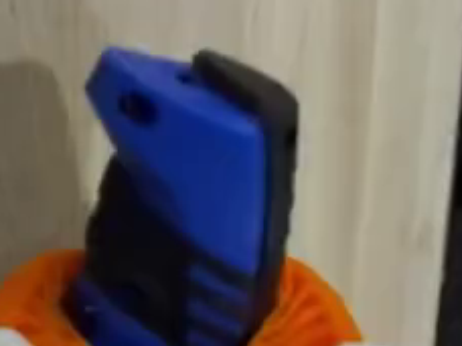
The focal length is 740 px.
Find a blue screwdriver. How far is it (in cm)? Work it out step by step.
Position in the image: (181, 221)
Edges: (84, 267), (278, 286)
Apparent size = sqrt((278 - 84)^2 + (286 - 267)^2) = 195 px
Physical size: about 4.4 cm
Distance = focal length * physical size / apparent size = 740 * 4.4 / 195 = 16.7 cm
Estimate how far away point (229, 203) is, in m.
0.15
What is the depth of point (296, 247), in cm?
35.6
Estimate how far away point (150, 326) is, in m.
0.17
